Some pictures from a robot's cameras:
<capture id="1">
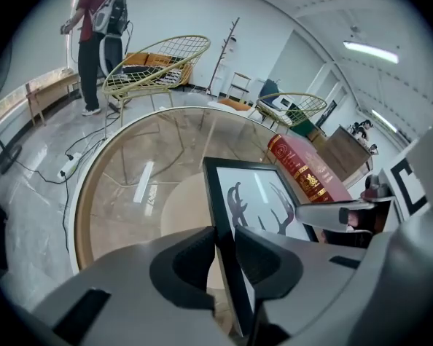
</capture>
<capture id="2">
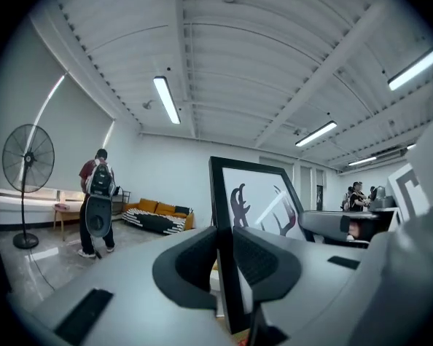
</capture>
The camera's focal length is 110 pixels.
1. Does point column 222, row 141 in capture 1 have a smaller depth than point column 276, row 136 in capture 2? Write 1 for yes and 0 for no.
1
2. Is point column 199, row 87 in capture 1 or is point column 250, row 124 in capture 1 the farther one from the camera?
point column 199, row 87 in capture 1
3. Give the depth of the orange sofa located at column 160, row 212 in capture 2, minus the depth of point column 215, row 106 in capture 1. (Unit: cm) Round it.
188 cm
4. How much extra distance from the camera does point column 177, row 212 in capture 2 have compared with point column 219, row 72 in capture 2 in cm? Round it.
153 cm
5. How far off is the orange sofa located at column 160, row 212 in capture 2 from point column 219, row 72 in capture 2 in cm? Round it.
334 cm
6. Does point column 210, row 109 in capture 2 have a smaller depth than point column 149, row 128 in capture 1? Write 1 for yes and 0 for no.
0
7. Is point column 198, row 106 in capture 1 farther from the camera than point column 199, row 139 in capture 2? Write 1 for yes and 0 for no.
0
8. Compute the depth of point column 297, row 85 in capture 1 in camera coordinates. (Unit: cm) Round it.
220 cm
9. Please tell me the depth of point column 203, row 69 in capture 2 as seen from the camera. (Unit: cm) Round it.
134 cm
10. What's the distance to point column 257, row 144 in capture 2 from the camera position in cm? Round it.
322 cm
